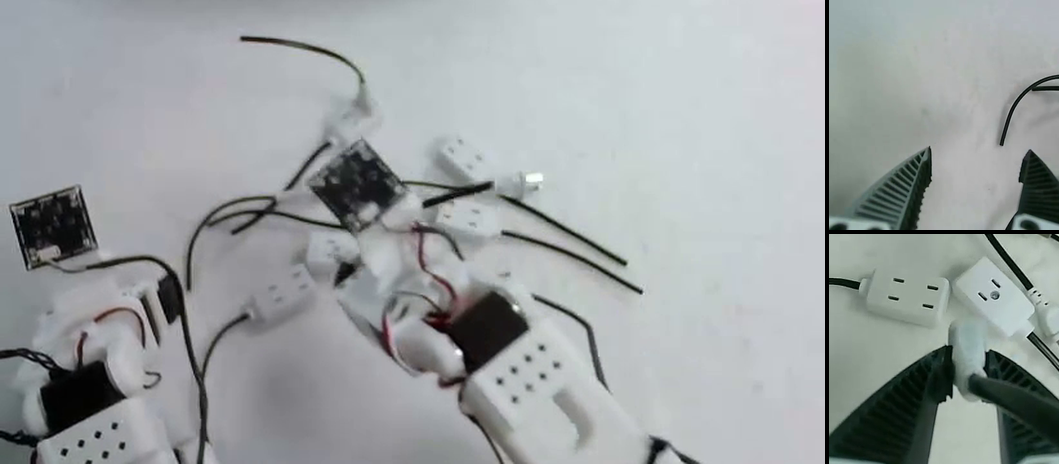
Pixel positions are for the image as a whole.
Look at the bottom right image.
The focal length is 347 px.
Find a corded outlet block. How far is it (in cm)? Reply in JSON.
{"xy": [902, 292], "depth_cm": 22.4}
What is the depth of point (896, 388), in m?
0.11
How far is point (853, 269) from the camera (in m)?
0.23
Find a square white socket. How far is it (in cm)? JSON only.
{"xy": [991, 296], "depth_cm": 21.7}
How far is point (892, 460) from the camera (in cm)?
8.2
